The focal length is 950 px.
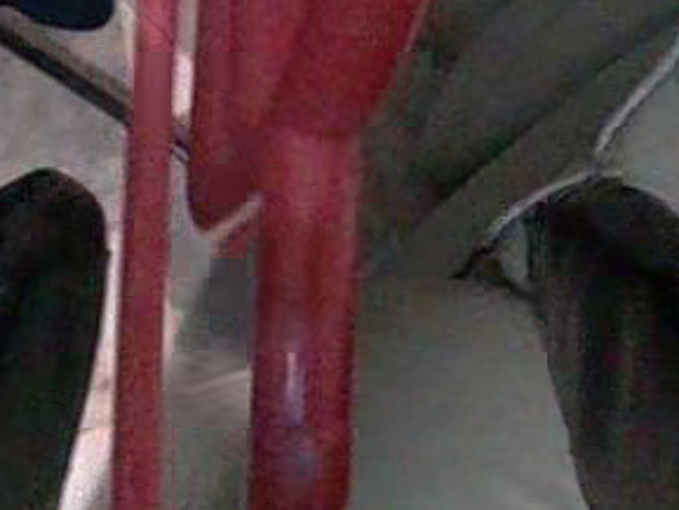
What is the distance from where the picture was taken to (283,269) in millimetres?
82

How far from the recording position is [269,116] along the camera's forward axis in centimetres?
8.8

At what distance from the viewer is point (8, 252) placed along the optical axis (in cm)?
7.9

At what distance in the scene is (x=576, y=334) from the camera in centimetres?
9.5

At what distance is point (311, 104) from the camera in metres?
0.085

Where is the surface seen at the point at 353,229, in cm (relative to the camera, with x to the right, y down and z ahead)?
(0.1, -0.2, 8.6)

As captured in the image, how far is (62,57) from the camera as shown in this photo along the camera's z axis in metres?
0.689

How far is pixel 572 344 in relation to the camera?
0.316ft

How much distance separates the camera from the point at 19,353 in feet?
0.238

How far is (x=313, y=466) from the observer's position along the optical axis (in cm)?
8.1
